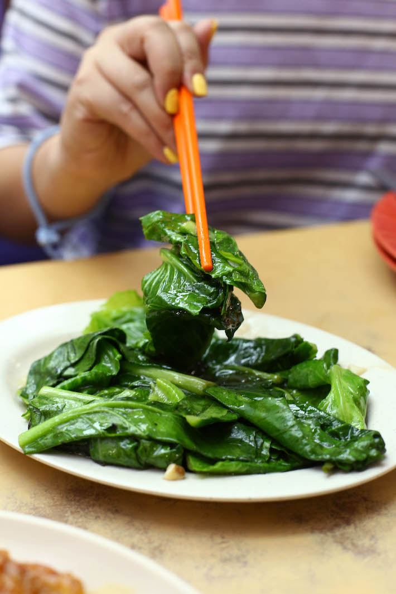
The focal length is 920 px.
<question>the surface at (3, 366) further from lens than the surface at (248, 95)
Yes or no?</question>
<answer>no</answer>
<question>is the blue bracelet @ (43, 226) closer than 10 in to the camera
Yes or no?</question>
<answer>no</answer>
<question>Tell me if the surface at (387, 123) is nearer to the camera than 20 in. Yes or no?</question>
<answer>no</answer>
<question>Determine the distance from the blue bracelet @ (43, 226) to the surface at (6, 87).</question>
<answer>around 4.1 in</answer>
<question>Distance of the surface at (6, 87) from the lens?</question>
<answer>around 25.0 in</answer>
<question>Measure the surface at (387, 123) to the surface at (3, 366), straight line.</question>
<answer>around 16.1 in</answer>
